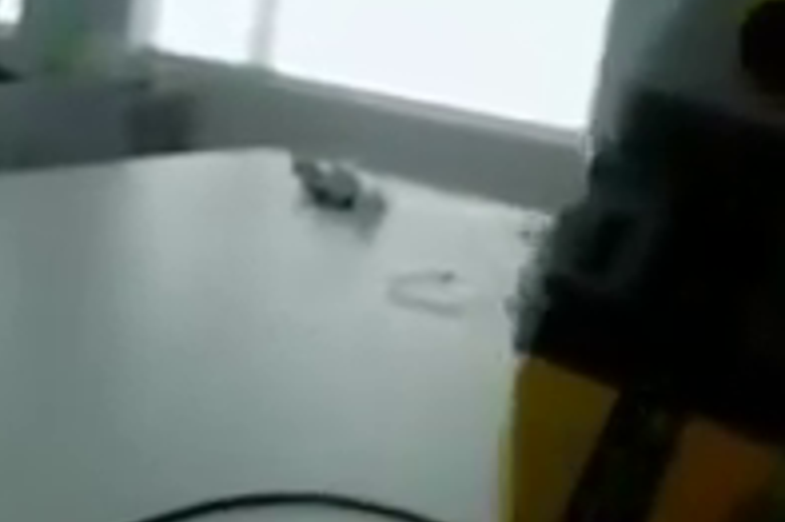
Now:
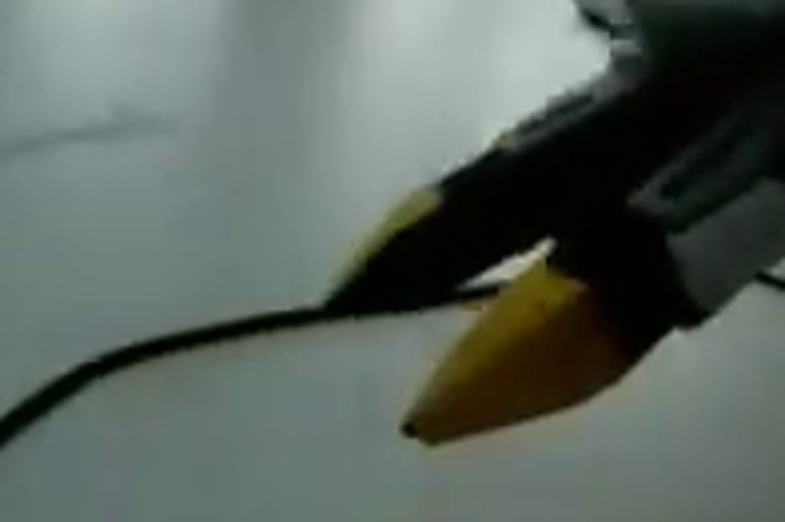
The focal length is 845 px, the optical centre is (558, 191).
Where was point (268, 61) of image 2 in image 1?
out of view
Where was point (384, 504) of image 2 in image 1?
out of view
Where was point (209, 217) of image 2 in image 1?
out of view
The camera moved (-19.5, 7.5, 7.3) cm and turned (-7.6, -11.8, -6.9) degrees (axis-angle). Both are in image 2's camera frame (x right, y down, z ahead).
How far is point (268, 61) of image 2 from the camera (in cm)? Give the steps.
Same point in image 1: out of view, so can't triangulate
Depth by eye ≈ 77.2 cm
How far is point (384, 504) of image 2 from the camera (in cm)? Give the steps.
Same point in image 1: out of view, so can't triangulate
Depth by eye ≈ 27.1 cm
